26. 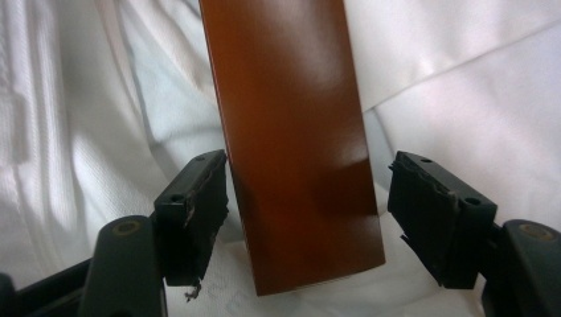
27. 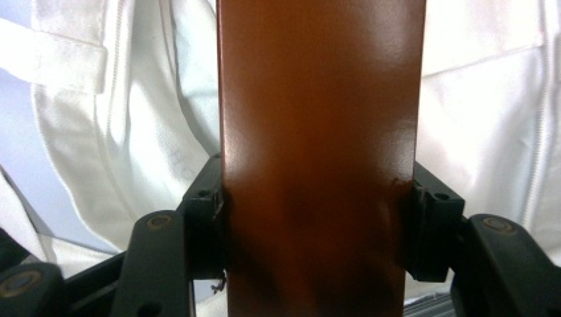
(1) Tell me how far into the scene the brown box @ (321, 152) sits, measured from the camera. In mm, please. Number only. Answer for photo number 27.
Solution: 78
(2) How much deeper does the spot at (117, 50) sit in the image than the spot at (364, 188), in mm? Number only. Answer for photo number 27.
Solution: 71
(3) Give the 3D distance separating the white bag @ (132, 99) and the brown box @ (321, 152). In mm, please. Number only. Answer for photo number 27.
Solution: 131
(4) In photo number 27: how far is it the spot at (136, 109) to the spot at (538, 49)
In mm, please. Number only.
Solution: 228
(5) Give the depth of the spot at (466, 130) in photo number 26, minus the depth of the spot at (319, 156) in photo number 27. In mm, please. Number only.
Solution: 84
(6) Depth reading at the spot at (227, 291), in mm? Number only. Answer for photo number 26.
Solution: 129
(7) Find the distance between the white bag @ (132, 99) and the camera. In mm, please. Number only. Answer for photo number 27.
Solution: 163
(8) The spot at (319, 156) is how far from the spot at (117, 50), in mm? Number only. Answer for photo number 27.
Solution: 132
